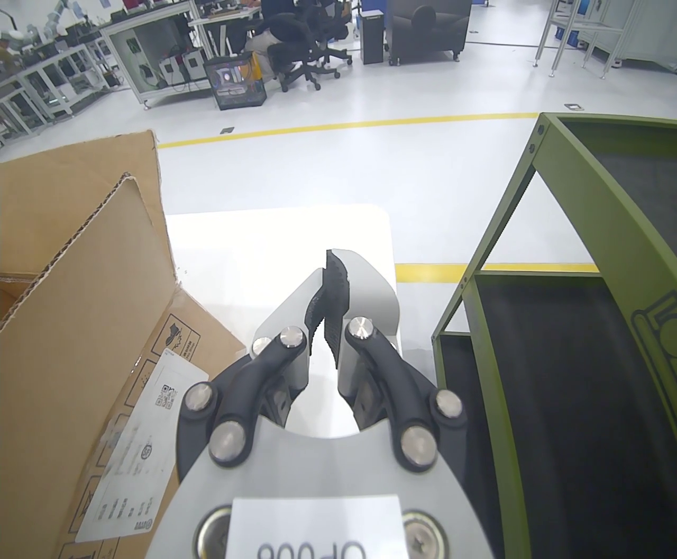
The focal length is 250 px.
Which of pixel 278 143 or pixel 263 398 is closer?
pixel 263 398

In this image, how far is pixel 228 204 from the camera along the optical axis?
159.5 centimetres

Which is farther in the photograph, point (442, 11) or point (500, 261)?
point (442, 11)

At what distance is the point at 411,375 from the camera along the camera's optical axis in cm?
7.8

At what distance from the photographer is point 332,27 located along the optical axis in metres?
2.670

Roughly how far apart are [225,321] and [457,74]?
320.7 cm

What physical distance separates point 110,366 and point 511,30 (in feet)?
17.852

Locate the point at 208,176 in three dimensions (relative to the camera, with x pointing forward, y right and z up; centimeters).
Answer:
(182.2, -84.9, 70.5)

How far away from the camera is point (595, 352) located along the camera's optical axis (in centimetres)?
43.7

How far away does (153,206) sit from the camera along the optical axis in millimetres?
202

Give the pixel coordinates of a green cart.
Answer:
(535, 317)

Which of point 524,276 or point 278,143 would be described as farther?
point 278,143

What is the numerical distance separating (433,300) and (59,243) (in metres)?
1.047

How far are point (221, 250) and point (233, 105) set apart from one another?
277.4cm

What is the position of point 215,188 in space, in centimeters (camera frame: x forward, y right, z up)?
(172.1, -75.3, 58.4)

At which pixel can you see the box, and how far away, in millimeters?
(79,297), 108 millimeters

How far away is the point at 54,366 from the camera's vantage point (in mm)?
105

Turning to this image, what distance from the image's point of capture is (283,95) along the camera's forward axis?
2.574m

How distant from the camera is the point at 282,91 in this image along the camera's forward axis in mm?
2651
